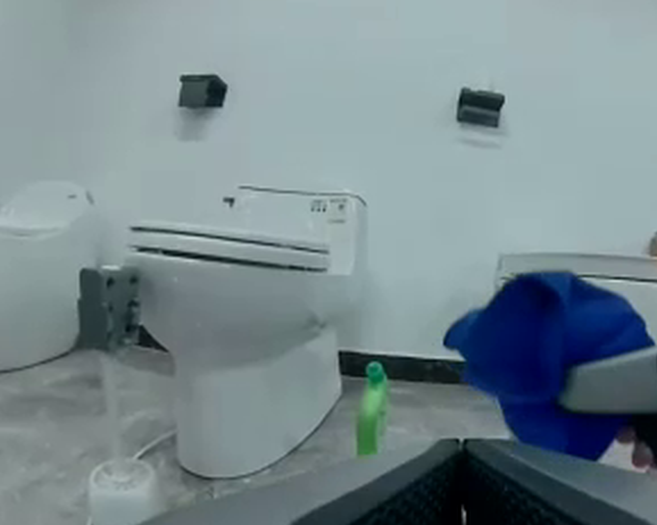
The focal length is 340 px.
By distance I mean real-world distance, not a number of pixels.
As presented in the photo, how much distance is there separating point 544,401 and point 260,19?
1772mm

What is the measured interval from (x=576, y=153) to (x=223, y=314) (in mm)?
1329

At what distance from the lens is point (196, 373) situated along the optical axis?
0.600m

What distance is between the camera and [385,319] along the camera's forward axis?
125.4cm

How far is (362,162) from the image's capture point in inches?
50.83

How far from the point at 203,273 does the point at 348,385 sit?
833mm

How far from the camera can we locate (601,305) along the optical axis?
0.140m

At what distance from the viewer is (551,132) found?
3.620ft

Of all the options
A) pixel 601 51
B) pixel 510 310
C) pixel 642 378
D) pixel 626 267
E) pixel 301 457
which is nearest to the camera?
pixel 642 378

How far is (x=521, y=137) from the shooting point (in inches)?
44.72

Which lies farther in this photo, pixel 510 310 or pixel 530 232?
pixel 530 232

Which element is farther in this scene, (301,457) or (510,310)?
(301,457)

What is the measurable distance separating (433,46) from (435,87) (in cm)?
19.3

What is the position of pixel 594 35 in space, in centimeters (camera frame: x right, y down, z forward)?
(107.0, -106.4, 104.9)

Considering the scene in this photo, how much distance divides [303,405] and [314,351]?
0.150 meters

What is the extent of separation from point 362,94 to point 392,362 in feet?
3.410

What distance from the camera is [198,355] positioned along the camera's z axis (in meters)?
0.585

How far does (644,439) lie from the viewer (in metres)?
0.118

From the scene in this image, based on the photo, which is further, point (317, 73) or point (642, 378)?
point (317, 73)

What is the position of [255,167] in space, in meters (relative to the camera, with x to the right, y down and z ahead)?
(-0.292, -0.368, 1.397)

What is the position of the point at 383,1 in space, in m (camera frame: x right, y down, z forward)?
(0.150, -1.122, 1.294)

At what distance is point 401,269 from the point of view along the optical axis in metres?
1.244

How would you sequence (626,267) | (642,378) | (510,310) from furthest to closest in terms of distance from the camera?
(626,267)
(510,310)
(642,378)
